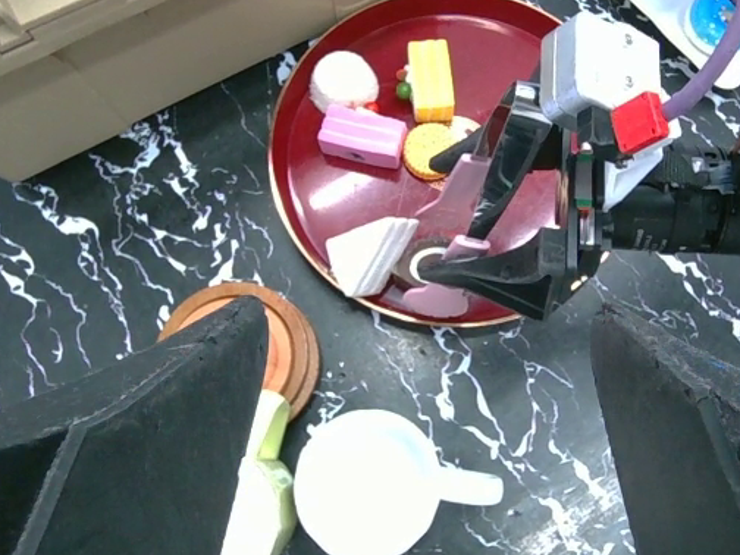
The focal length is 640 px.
Cropping slivers off the image's upper edge, which object is lost sooner, the white mug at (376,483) or the white puff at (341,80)? Format: JSON
Answer:
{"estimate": "the white puff"}
Relative to the white puff, is a rightward gripper move in the camera view a move toward or away from it? Format: JSON
Answer:
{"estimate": "away from"}
